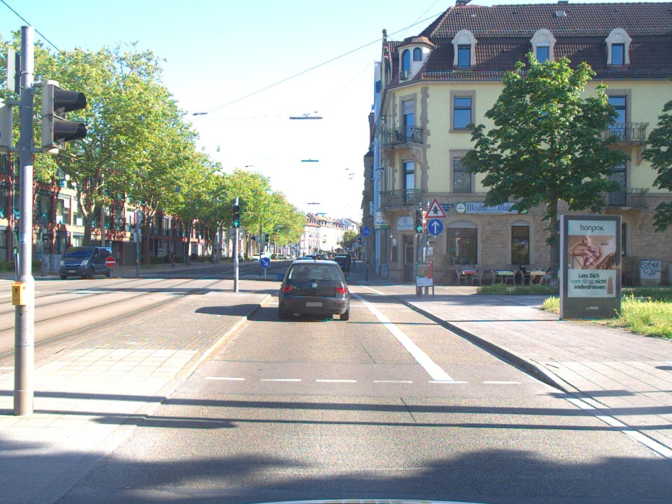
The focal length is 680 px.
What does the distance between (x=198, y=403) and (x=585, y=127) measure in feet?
73.3

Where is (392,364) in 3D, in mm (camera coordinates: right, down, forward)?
(834, 1576, 9980)

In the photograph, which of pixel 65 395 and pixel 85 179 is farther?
pixel 85 179

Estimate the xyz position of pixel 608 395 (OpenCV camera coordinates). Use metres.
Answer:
(3.12, 1.56, 7.73)

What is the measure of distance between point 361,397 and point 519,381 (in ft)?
7.49

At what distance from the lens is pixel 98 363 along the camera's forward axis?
9144mm

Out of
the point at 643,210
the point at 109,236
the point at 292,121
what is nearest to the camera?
the point at 292,121

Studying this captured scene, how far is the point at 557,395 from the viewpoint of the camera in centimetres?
776

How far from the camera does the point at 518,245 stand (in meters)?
46.5

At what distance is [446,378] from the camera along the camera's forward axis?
8.71m

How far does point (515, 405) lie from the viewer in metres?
7.31

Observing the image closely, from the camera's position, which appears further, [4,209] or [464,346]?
[4,209]

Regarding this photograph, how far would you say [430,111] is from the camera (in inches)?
1576

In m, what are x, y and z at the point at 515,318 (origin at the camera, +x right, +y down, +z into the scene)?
(4.29, 1.53, 16.22)

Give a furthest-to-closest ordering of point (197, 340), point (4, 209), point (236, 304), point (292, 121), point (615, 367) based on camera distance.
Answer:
point (4, 209), point (292, 121), point (236, 304), point (197, 340), point (615, 367)

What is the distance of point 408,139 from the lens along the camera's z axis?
45.5 meters

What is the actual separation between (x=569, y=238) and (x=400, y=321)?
436 centimetres

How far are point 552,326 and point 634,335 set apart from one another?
2039 millimetres

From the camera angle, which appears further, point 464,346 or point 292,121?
point 292,121

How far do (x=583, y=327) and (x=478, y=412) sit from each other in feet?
27.1

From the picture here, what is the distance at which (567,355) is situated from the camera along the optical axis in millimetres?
10272

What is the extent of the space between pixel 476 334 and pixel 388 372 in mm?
4492

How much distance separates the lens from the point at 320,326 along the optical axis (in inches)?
592
